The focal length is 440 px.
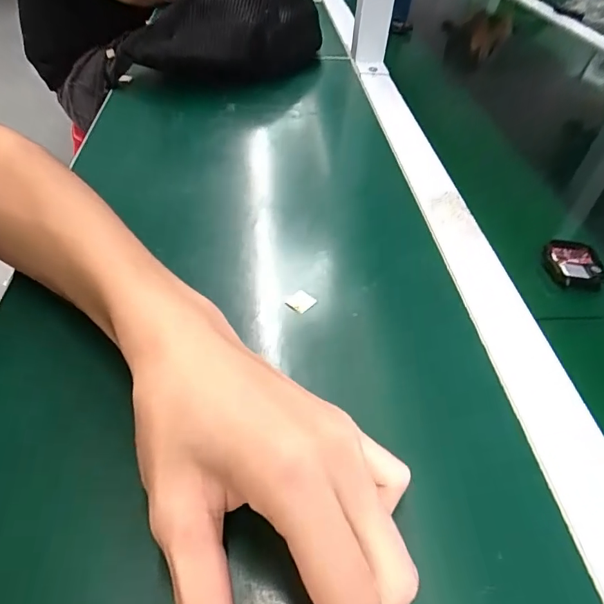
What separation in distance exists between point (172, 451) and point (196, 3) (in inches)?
20.17

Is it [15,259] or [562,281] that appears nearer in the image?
[15,259]

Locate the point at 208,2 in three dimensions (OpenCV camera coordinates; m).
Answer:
(-0.107, -0.345, 0.502)

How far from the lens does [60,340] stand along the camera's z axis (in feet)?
0.871

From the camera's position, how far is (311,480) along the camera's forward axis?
13.8cm

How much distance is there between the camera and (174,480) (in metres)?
0.156

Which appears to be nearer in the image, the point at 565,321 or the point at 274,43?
the point at 274,43

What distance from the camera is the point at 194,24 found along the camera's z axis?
516 mm

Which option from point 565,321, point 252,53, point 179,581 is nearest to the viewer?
point 179,581

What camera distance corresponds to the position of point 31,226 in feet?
0.812

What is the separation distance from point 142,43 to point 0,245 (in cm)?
36.5

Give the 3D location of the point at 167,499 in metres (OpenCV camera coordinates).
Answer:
(-0.048, 0.070, 0.155)

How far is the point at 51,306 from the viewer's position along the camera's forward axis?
0.875 ft

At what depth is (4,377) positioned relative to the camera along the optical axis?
25.6cm

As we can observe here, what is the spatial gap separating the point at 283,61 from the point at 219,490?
57.2 centimetres

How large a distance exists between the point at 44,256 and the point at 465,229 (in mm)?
316

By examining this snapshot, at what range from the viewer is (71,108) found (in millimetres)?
985

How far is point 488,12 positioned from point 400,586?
6.235 ft

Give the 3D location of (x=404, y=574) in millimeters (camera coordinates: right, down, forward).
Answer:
(35, 92, 147)

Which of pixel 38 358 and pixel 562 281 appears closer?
pixel 38 358

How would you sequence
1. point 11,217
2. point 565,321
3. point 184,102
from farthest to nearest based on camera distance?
1. point 565,321
2. point 184,102
3. point 11,217

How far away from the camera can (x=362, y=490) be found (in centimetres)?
14.9

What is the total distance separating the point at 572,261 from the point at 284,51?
434 millimetres
